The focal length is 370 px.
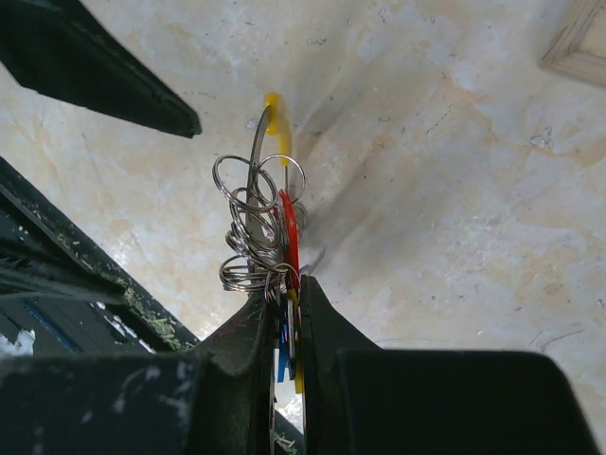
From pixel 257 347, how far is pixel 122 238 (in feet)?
0.853

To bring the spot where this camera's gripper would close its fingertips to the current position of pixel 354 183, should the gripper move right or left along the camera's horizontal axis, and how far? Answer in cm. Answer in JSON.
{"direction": "right", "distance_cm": 3.7}

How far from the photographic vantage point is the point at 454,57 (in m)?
0.205

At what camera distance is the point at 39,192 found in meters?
0.327

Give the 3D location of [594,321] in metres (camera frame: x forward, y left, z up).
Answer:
(0.218, -0.173, -0.054)

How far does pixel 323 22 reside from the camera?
21.9 centimetres

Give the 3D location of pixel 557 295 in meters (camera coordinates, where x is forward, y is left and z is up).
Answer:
(0.220, -0.152, -0.039)

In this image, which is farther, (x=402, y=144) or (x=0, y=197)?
(x=0, y=197)

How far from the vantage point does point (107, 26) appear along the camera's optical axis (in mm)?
257

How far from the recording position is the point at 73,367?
33mm

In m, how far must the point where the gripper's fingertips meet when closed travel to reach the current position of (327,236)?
0.104

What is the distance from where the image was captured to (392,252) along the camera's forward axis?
0.790ft

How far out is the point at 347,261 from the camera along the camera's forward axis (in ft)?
0.821

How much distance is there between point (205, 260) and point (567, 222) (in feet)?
0.777

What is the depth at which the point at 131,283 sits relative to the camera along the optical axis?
327mm

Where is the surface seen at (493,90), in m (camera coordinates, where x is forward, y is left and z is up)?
(0.203, -0.106, 0.077)

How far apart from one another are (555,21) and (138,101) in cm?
20.6

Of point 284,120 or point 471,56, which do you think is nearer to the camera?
point 471,56

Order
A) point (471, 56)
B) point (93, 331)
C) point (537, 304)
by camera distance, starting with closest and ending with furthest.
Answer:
point (471, 56), point (537, 304), point (93, 331)

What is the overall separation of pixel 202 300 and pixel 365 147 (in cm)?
17.0

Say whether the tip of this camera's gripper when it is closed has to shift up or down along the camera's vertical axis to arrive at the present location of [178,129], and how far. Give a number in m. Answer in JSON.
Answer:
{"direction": "up", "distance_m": 0.060}

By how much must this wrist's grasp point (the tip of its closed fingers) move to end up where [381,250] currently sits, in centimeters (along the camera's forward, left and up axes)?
(9.3, -5.5, 0.7)

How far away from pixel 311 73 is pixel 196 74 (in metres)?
0.079

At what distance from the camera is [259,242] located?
0.122 metres

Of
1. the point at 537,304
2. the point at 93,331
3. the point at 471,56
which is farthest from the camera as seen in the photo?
the point at 93,331

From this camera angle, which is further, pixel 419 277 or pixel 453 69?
pixel 419 277

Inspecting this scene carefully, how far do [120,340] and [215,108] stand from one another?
21.7cm
